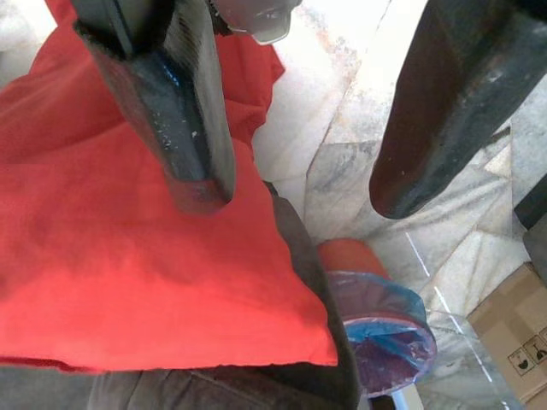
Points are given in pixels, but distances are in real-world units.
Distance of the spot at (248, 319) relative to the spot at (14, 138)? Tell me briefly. My estimate is 20.6 centimeters.
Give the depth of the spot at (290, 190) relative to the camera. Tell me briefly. Around 73.5 centimeters.
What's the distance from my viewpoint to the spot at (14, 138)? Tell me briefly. Approximately 23.0 centimeters.
